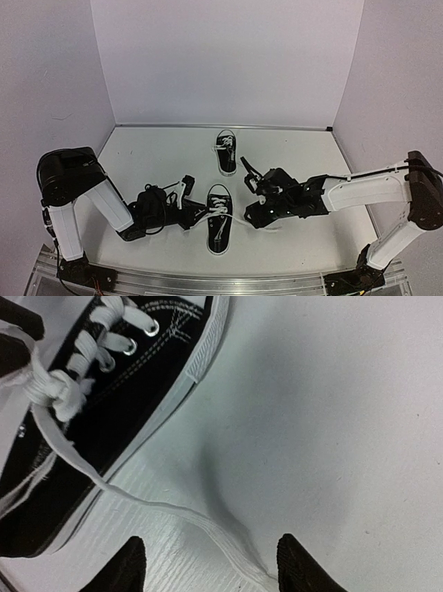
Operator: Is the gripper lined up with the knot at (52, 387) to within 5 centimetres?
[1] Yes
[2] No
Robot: [2] No
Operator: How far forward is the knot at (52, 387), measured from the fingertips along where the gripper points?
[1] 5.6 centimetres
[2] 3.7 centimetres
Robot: [2] 3.7 centimetres
